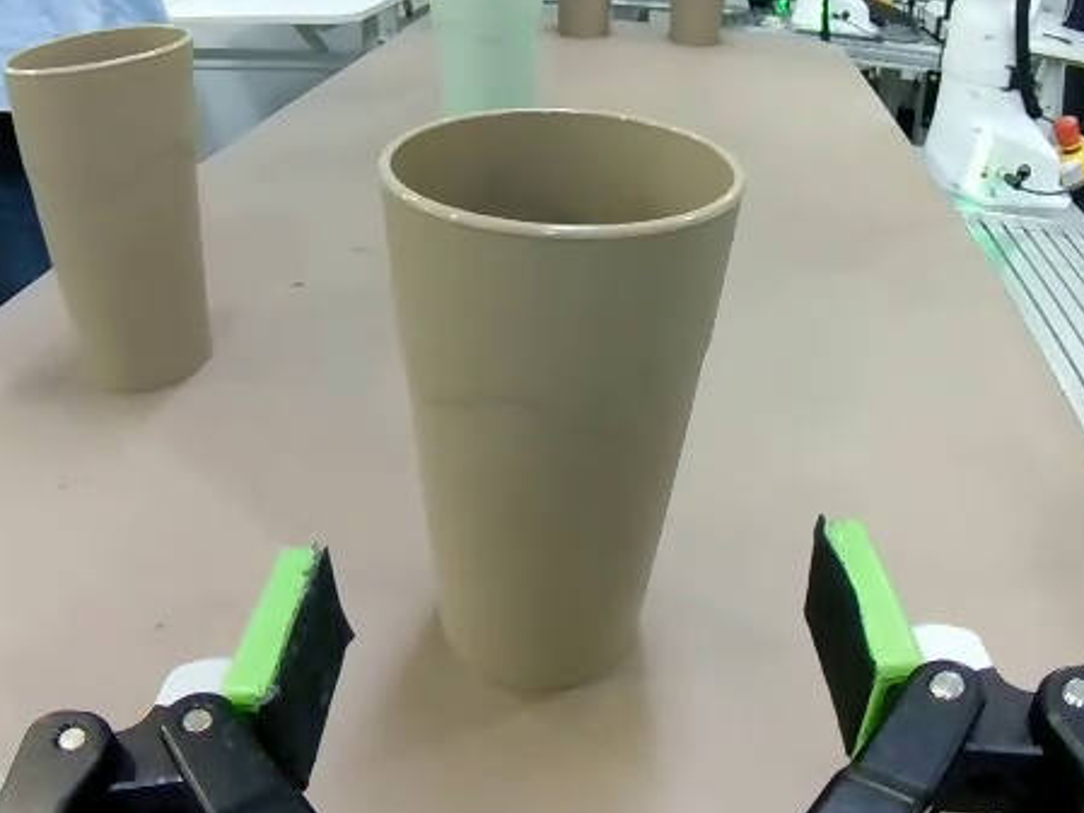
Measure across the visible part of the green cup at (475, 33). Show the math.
Actual size ≈ 7.4 cm
Edge pixels: (438, 33), (539, 33)
Size in pixels = 539 − 438 = 101 px
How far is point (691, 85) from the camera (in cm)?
91.1
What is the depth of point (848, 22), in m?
2.048
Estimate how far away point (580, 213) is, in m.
0.258
